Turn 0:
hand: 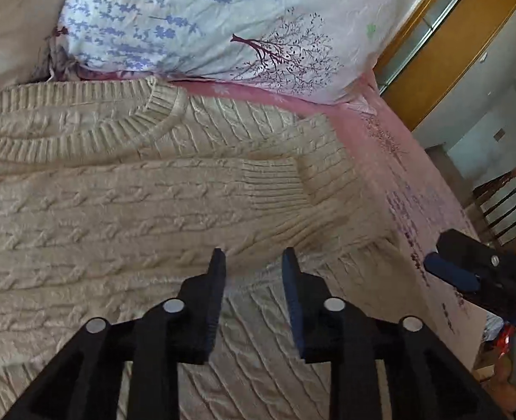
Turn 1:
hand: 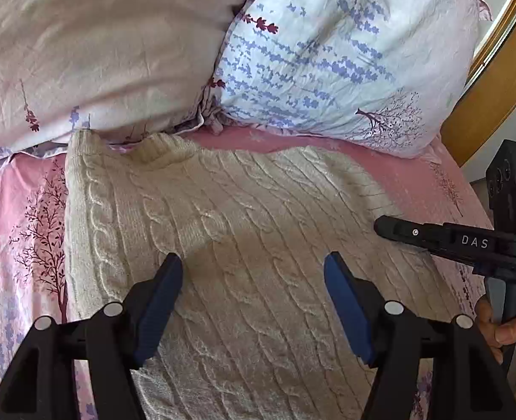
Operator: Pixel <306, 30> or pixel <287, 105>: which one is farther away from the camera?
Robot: Pixel <287, 105>.
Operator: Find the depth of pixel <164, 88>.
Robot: 176 mm.
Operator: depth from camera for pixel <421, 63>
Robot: 221 mm.
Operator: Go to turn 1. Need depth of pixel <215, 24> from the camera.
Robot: 179 mm.
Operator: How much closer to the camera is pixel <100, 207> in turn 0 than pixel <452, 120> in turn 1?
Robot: 1101 mm.
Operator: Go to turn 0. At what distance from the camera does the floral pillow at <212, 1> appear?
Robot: 154 mm.
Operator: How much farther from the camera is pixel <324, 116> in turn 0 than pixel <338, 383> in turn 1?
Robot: 146 mm.
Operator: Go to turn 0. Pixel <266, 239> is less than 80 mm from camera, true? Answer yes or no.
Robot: No.
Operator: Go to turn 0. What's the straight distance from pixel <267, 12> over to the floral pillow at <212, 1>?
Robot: 51 mm.
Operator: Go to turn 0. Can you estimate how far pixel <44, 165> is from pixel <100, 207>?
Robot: 55 mm.
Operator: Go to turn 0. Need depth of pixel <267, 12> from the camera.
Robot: 178 mm.
